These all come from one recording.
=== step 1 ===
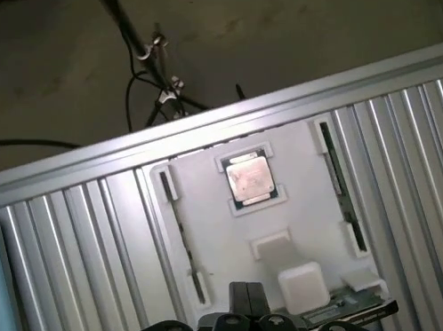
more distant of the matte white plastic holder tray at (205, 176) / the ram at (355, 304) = matte white plastic holder tray
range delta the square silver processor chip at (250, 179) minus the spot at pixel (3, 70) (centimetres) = -89.4
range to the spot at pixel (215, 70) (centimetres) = 125.8
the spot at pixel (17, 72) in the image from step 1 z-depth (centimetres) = 124.9
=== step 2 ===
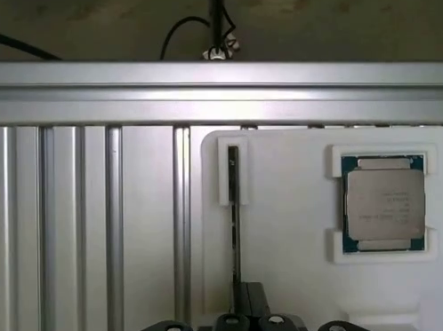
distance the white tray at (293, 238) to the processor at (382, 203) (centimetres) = 5.2
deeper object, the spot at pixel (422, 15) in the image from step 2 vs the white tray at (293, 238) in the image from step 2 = spot at pixel (422, 15) in the image from step 2
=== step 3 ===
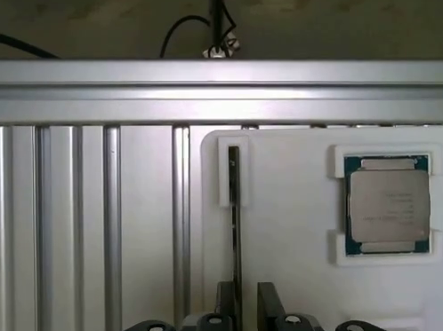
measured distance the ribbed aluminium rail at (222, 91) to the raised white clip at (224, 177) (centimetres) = 5.8
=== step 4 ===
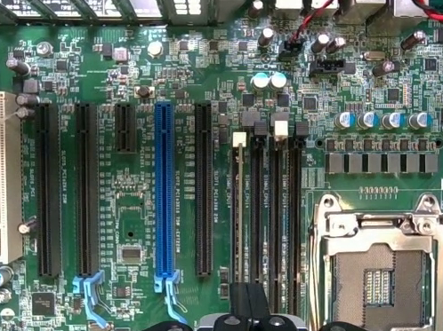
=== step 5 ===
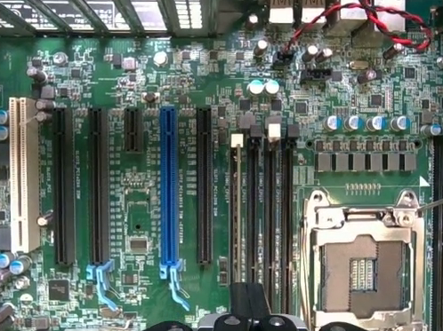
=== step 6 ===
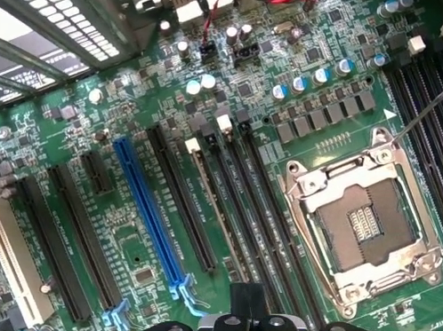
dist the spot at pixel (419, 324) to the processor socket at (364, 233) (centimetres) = 6.7
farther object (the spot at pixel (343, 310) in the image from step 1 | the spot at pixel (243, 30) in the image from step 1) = spot at pixel (243, 30) in the image from step 1
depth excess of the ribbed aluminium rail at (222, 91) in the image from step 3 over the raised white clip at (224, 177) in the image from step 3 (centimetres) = 3.1
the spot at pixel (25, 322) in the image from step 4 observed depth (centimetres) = 18.8
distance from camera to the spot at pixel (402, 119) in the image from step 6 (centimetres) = 21.0
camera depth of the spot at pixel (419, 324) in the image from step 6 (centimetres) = 21.5
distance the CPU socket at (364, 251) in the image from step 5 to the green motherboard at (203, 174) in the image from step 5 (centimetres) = 10.7
